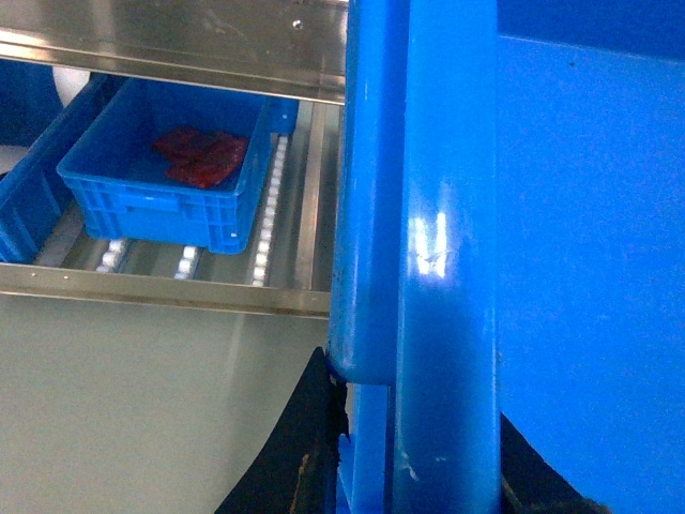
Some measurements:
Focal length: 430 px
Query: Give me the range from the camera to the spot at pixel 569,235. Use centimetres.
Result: Looks like 23.9 cm.
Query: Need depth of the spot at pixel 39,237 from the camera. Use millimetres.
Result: The camera is 840 mm from the spot at pixel 39,237.
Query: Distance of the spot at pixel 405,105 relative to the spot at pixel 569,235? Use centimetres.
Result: About 20.0 cm apart.
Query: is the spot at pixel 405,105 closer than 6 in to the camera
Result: Yes.
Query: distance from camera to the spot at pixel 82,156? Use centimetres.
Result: 79.5 cm, roughly.
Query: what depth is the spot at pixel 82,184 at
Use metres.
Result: Depth: 0.751 m.
